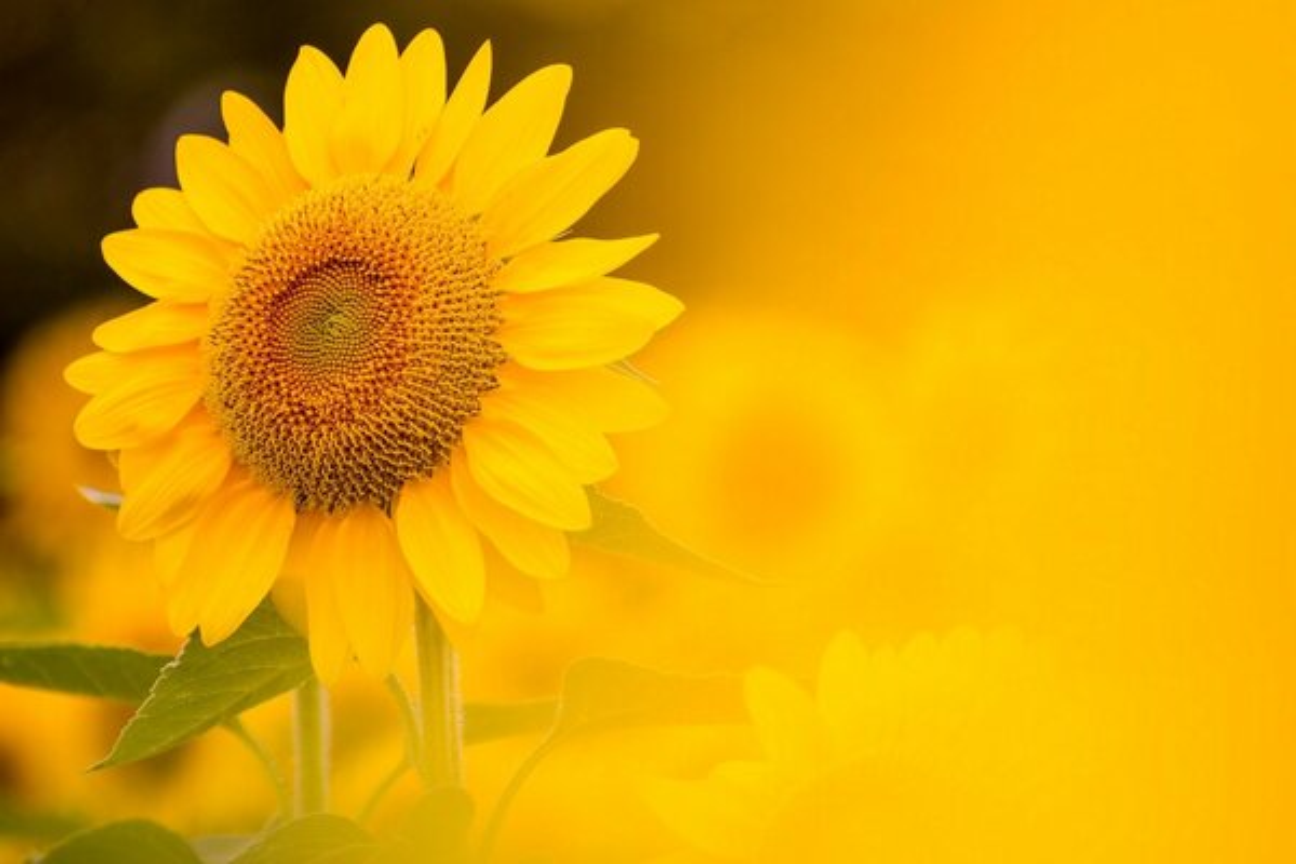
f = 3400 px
End to end, the yellow petal near 584,322 spans about 1.9in.
The yellow petal near 584,322 is roughly 0.8in across.
A straight line from the sunflower stem near 439,703 to the flower disc near 355,342 would be 4.3in long.
The true width of the flower disc near 355,342 is 2.9in.
The real-world width of the sunflower stem near 439,703 is close to 0.4in.
